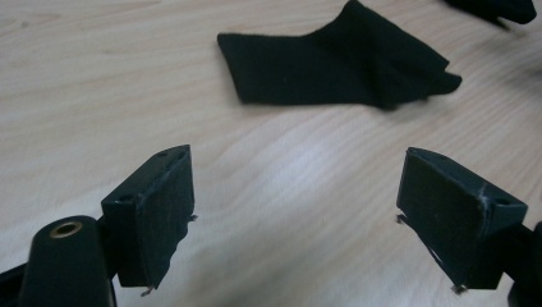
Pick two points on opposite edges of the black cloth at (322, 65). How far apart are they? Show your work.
Actual size ≈ 13.7 cm
Edges: (236, 88), (420, 41)
Size in the image = √((420 - 236)² + (88 - 41)²) = 190 px
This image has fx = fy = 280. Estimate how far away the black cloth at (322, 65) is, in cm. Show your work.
Distance from the camera = focal length · actual size / size in the image = 280 · 13.7 / 190 = 20.2 cm
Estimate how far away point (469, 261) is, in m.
0.07
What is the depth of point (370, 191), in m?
0.15
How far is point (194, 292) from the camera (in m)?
0.11
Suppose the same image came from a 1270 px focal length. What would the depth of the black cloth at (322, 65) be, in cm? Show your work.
Distance from the camera = focal length · actual size / size in the image = 1270 · 13.7 / 190 = 91.6 cm
